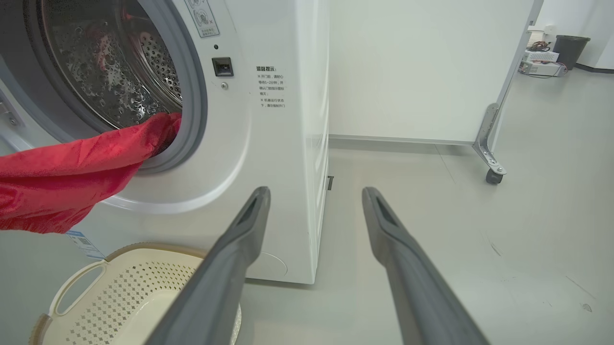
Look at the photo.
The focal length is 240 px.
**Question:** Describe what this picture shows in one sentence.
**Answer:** A gripper's two grey fingers reach into view in front of a white front-loading washing machine with a red cloth hanging out of its open drum.

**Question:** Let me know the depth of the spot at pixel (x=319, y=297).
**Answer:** Around 51.8 cm

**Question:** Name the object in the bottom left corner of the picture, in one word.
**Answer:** Basket

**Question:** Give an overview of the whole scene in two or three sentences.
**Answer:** A white front-loading washing machine stands on the left with a red cloth trailing from its drum, and a cream perforated basket sits on the floor below. To the right, a white panel on a wheeled stand rests on a smooth pale floor, with a dark bin in the far background. Two grey gripper fingers extend up from the bottom of the view.

